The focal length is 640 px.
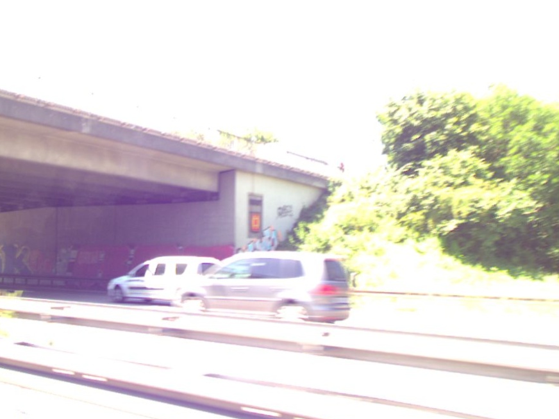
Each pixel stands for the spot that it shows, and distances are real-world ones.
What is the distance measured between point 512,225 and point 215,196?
58.9 feet

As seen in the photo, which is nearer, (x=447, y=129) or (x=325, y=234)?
(x=325, y=234)

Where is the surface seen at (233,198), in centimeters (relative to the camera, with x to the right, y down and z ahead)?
(-229, -53, 3144)

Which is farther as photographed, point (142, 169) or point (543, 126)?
point (543, 126)

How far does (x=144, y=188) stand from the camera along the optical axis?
3138 centimetres

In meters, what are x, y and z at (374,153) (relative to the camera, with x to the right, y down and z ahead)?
(5.31, -3.12, 38.49)

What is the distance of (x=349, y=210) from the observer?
3646 cm

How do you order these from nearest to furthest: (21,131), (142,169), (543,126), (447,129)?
(21,131) → (142,169) → (447,129) → (543,126)

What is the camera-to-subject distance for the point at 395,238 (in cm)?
3352

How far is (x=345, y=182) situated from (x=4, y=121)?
23.3 m

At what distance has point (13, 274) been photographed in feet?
135

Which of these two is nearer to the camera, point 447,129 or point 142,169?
point 142,169

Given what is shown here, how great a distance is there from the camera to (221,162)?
29.8 metres

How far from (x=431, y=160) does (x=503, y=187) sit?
4243 mm

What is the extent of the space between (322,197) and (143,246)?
11.4 m

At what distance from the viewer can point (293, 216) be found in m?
36.6

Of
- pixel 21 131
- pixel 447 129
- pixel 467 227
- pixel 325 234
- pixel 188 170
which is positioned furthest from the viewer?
pixel 447 129

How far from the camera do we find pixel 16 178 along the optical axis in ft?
90.6

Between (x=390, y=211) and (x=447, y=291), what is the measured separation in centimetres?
2342

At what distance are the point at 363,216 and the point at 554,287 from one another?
45.8ft

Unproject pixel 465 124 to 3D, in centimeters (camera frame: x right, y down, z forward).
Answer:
(1027, -462, 3853)

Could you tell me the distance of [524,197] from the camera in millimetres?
33298

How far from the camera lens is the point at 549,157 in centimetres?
3768
